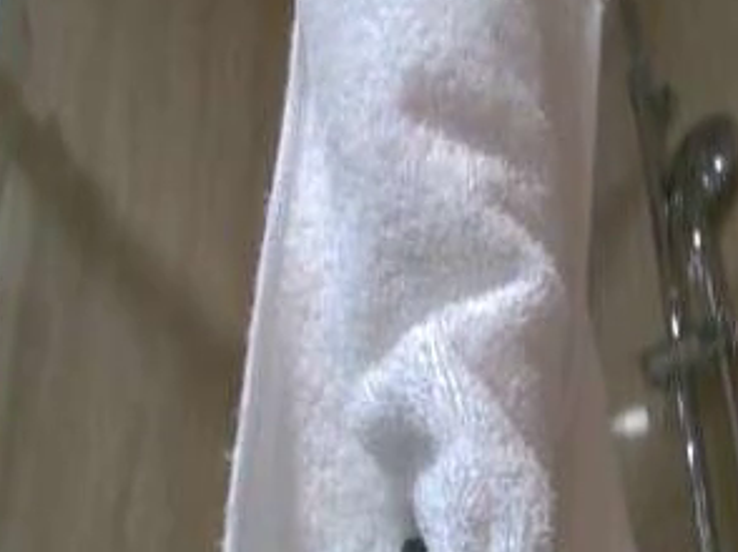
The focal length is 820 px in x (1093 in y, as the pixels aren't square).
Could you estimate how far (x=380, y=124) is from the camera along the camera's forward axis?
21.7cm

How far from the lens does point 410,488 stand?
19.3 cm

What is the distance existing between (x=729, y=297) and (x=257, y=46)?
0.69m

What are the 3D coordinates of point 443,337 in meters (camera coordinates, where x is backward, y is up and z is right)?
(-0.200, -0.011, 0.018)

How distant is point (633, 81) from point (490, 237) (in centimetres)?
106.0

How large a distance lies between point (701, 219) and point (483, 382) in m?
0.95

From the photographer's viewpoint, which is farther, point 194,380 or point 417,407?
point 194,380

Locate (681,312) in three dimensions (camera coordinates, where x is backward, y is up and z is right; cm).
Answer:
(-104.0, -3.4, 40.7)

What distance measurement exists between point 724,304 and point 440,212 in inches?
35.10

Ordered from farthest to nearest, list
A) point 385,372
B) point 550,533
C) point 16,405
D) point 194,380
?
point 194,380 > point 16,405 > point 385,372 > point 550,533

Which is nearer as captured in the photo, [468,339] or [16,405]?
[468,339]

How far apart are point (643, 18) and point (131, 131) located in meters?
0.74

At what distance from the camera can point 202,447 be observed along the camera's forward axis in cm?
103.3

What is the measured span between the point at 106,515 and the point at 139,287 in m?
0.20

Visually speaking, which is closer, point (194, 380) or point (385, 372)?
point (385, 372)

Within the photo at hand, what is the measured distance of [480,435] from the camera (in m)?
0.19

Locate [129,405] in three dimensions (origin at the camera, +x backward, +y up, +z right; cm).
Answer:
(-98.5, -11.3, -28.0)

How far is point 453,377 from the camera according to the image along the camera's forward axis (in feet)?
0.64

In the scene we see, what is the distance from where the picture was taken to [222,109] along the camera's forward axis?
1.13 meters

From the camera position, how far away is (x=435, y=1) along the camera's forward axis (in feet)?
0.72

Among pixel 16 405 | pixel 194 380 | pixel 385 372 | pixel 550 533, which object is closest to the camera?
pixel 550 533

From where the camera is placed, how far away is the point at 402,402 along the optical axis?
198mm

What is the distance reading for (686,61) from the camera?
1.13 m
